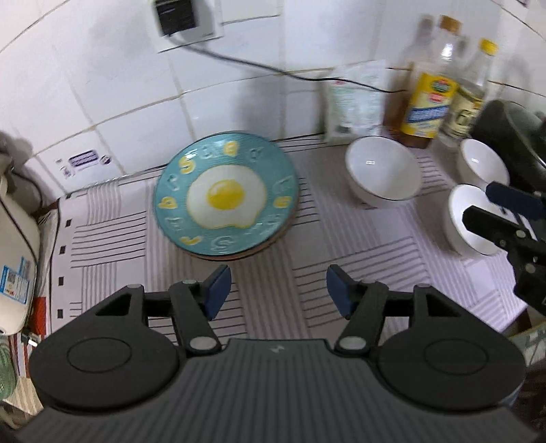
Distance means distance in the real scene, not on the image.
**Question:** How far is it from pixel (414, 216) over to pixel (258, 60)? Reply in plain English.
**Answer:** Approximately 326 mm.

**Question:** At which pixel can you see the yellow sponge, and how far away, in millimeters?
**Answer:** I can't spot any yellow sponge.

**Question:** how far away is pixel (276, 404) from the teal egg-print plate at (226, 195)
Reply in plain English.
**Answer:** Straight line: 327 mm.

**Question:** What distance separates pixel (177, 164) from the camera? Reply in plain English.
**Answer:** About 362 mm.

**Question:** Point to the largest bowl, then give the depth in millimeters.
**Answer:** (382, 172), 372 mm

